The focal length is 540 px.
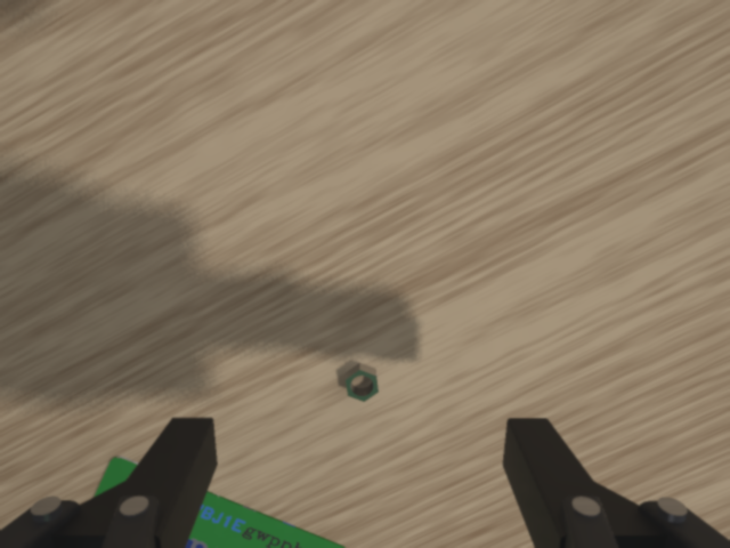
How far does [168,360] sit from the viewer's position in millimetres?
167

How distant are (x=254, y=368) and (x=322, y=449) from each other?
0.117ft

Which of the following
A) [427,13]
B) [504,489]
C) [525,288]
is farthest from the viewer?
[504,489]

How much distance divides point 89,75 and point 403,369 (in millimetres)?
121

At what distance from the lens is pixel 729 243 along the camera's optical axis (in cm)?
16.1

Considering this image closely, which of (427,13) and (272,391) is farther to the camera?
(272,391)

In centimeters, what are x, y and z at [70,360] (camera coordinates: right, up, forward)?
(-9.0, -2.6, 16.6)

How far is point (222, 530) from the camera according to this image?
184 millimetres

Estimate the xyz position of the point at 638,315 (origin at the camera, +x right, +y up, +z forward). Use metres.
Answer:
(0.084, -0.013, 0.167)

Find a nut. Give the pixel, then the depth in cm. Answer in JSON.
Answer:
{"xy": [362, 392], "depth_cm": 16.9}

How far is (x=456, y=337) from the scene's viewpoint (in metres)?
0.167

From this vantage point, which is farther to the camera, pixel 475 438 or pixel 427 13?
pixel 475 438

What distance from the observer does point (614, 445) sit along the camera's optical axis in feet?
0.591

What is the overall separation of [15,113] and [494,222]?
135 millimetres

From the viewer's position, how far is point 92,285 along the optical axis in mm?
159

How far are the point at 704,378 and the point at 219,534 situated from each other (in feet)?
0.551

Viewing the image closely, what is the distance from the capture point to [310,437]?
0.577ft

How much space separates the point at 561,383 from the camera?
17.3 centimetres
